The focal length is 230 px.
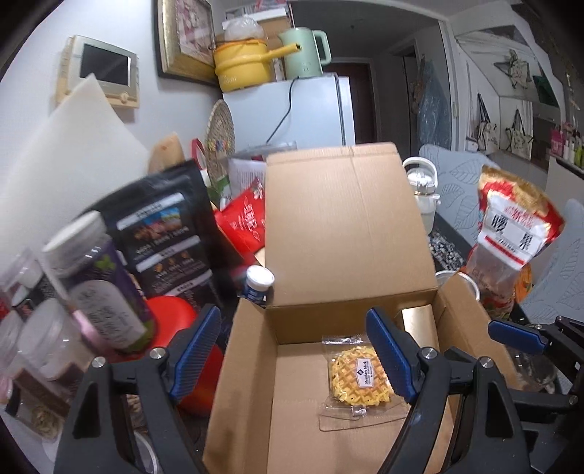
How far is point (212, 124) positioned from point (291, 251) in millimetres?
349

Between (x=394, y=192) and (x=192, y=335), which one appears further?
(x=394, y=192)

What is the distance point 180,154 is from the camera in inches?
8.82

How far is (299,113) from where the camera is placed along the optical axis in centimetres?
75.9

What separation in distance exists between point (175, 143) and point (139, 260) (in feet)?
0.464

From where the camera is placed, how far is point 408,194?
299 mm

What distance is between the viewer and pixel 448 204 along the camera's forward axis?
58.7 cm

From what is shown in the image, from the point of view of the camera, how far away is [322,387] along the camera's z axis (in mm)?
247

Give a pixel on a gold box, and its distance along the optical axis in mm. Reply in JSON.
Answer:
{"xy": [416, 321], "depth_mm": 238}

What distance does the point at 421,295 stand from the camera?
254 millimetres

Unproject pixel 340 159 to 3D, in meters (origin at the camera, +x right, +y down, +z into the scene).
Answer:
(0.080, -0.141, 0.339)

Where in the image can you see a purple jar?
(98,284)

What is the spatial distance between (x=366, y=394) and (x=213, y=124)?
558 millimetres

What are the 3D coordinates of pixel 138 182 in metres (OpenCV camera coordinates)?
(-0.171, -0.071, 0.201)

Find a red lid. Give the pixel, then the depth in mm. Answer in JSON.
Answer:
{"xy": [171, 317], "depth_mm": 187}

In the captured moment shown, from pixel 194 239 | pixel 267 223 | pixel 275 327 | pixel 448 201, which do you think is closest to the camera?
pixel 194 239

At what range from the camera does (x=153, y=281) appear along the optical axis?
227 millimetres

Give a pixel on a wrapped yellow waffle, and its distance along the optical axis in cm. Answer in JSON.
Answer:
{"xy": [360, 381], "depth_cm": 21.8}

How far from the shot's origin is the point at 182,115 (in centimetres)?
57.3

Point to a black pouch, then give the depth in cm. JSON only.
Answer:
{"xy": [164, 240], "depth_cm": 22.8}

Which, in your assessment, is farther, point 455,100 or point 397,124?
point 397,124

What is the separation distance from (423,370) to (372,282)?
20.9cm

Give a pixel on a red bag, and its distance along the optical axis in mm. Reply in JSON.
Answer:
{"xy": [244, 222], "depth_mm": 411}
